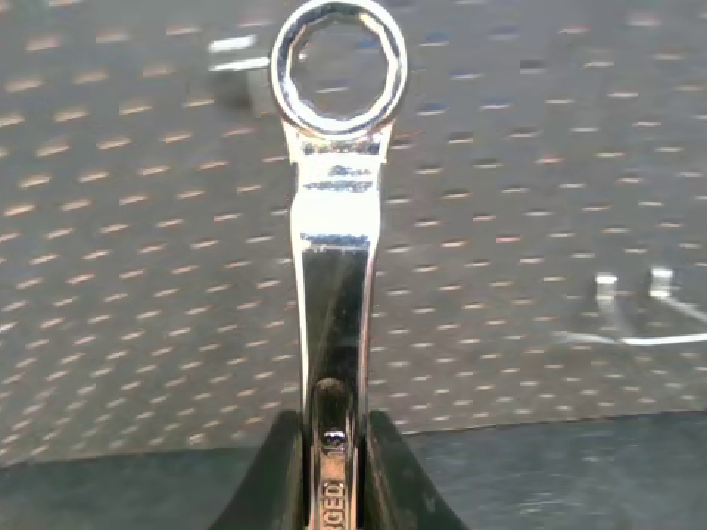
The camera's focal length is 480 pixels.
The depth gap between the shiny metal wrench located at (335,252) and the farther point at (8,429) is 20.4 centimeters.
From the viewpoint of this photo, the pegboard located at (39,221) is 20.7 centimeters away.
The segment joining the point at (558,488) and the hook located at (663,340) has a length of 10.4 centimeters.
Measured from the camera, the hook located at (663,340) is 27.9 centimeters away.
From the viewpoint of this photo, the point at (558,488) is 28.6 centimeters away.
